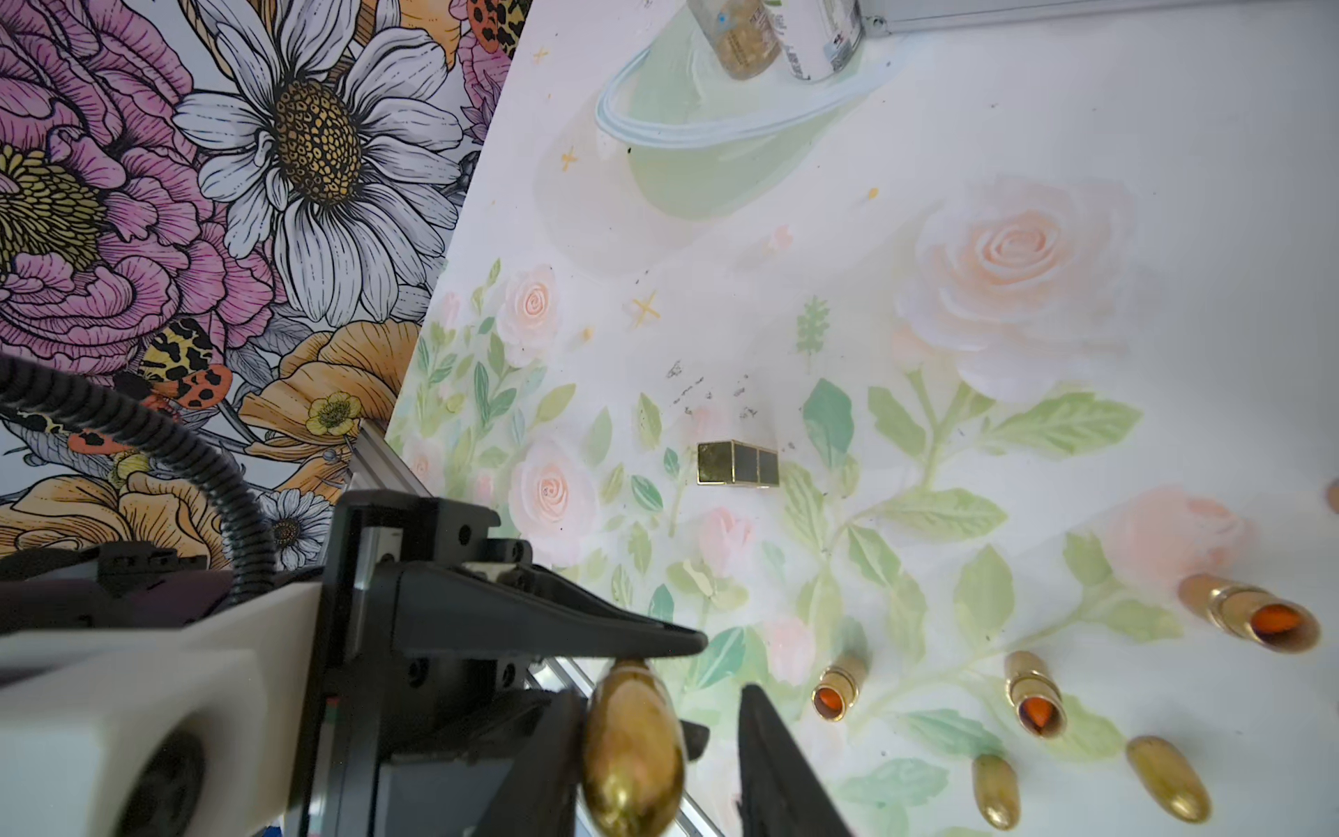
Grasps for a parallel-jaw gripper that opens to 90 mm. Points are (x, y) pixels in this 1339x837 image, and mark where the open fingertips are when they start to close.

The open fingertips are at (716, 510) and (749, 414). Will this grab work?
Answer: Yes

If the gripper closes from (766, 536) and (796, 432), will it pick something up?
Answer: No

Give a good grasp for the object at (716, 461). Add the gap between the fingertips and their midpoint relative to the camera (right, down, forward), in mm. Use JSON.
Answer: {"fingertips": [[738, 521], [741, 409]], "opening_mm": 63, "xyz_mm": [50, 16, 286]}

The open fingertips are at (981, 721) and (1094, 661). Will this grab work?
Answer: Yes

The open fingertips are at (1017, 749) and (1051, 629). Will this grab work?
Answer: Yes

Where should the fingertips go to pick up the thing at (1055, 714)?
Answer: [[979, 691], [1084, 685]]

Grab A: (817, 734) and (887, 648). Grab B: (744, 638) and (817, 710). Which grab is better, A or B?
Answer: A

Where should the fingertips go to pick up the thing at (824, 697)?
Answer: [[811, 656], [874, 711]]

